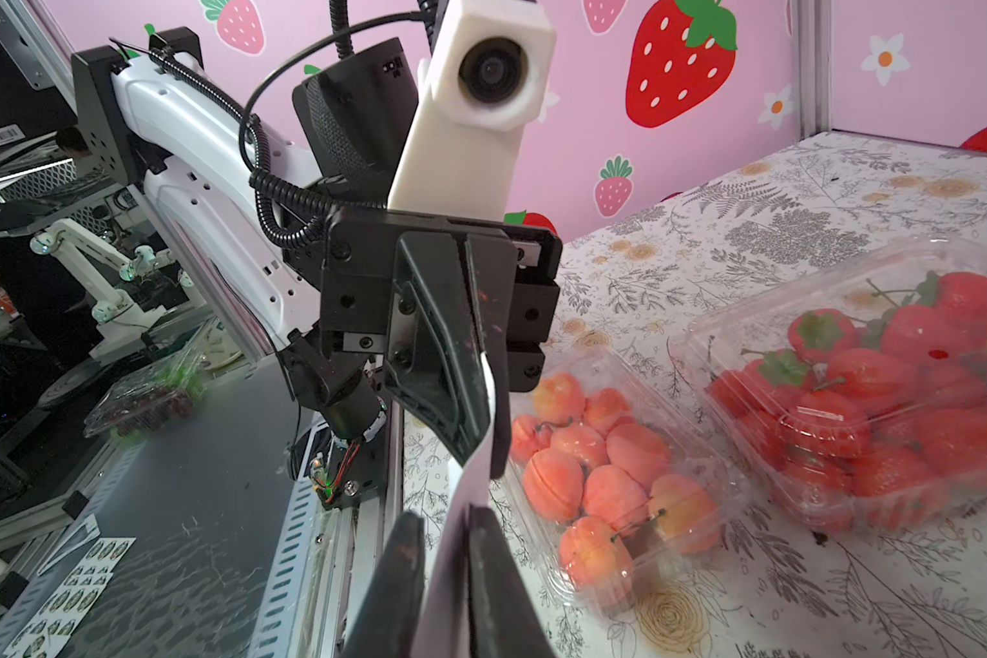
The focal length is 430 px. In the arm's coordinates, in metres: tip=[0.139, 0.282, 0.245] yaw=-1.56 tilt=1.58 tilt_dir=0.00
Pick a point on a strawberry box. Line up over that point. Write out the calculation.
Strawberry box: at (881, 381)
Going straight down, the gripper lands: below the image
Gap right in the image ~ 0.227 m
Gap up in the image ~ 0.156 m
Image right, in the arm's axes = (cos(yaw), sin(yaw)) = (cos(-1.56), sin(-1.56)) = (0.011, -1.000)
Image up, in the arm's axes = (-sin(yaw), cos(yaw)) = (1.000, 0.011)
Move = gap right * image right + gap up * image up = 0.227 * (0.011, -1.000) + 0.156 * (1.000, 0.011) = (0.158, -0.225) m
Target = tip + move = (0.139, 0.282) + (0.158, -0.225) = (0.297, 0.057) m
Distance to move = sqrt(0.158**2 + (-0.225)**2) = 0.275 m
Lined up to begin with (within 0.02 m)? 0.275 >= 0.02, so no
